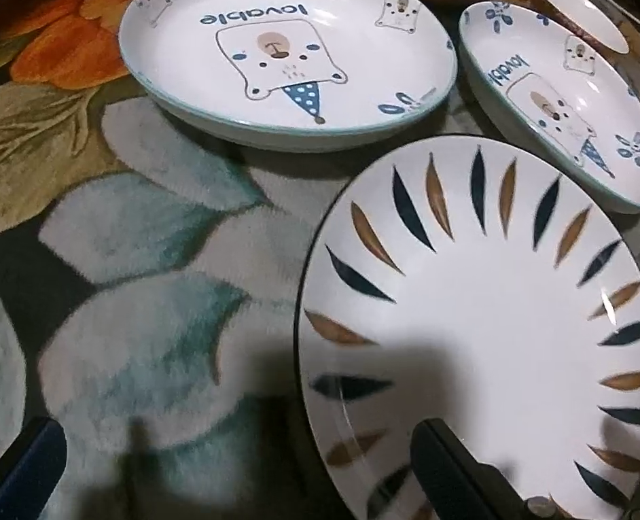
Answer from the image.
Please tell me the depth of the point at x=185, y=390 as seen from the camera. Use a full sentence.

In this image, the depth of the point at x=185, y=390 is roughly 152 millimeters.

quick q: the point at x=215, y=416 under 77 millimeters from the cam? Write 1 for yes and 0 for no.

0

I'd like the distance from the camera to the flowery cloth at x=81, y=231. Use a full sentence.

The picture puts the flowery cloth at x=81, y=231 at a depth of 172 millimeters.

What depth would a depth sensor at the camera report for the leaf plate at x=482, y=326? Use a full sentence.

From the lens, the leaf plate at x=482, y=326 is about 183 millimeters away.

